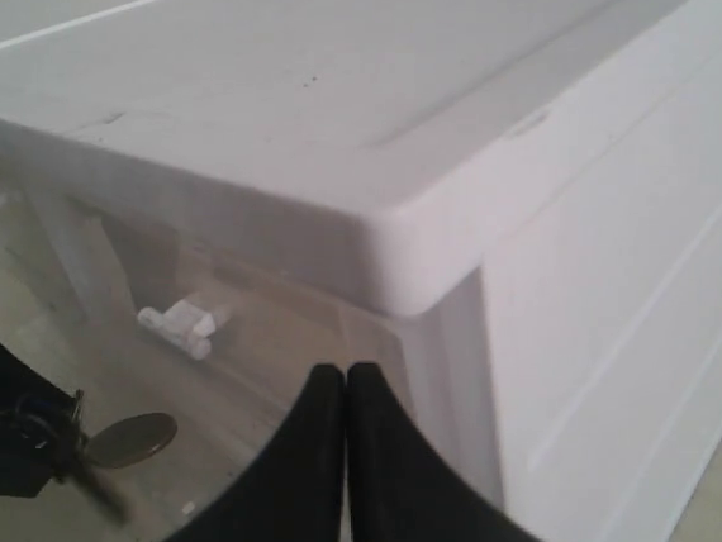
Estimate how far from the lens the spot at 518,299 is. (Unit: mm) 127 mm
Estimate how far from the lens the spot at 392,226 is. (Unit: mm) 95 mm
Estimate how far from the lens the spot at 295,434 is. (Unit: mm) 89 mm
